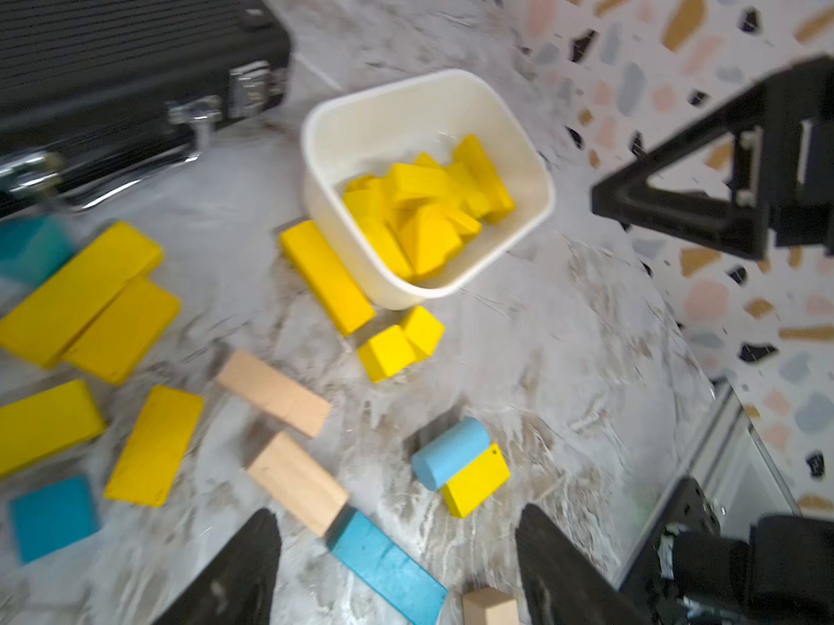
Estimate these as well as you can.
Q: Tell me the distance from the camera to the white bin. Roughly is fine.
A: 32 cm
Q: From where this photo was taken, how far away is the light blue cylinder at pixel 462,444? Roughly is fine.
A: 27 cm
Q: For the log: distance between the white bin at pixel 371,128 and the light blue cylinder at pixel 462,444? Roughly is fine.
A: 27 cm
